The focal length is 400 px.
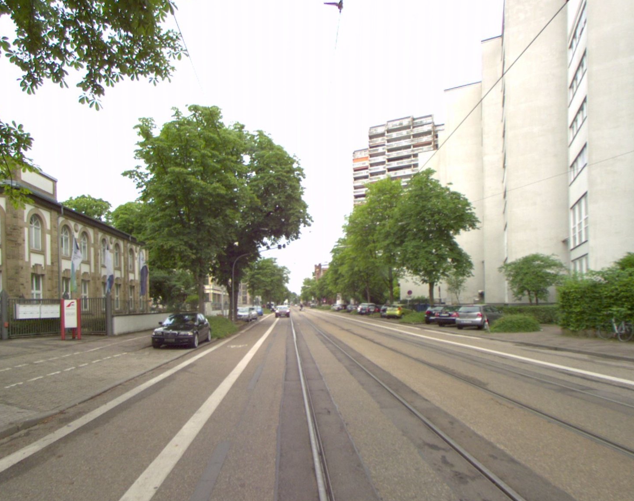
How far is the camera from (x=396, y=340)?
16.6 meters

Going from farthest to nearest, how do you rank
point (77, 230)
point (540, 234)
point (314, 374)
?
1. point (540, 234)
2. point (77, 230)
3. point (314, 374)

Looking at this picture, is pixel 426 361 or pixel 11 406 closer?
pixel 11 406

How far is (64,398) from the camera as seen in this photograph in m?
7.02

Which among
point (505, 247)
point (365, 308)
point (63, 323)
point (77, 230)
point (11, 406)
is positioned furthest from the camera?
point (365, 308)

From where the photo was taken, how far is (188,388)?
7906 mm

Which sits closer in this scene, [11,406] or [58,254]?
[11,406]

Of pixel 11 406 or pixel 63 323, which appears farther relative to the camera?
pixel 63 323

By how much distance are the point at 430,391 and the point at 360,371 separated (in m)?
2.46

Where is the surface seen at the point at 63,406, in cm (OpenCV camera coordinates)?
(-457, 278, 649)

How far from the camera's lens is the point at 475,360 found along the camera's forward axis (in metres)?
10.8

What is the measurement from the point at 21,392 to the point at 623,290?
17.8 meters

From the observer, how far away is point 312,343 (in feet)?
53.3

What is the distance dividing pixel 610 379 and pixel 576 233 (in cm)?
2463

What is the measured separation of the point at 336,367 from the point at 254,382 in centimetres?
250

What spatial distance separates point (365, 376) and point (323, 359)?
8.91ft

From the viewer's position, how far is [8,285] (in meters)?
19.8

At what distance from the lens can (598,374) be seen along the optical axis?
9.06m

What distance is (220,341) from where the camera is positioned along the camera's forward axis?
1907 centimetres

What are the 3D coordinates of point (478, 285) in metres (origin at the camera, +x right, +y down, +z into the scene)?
(17.62, 4.13, 45.01)

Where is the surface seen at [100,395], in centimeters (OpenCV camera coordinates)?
(-440, 290, 737)

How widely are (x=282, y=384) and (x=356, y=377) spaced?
1.73 meters

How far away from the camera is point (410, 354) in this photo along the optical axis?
12.2m
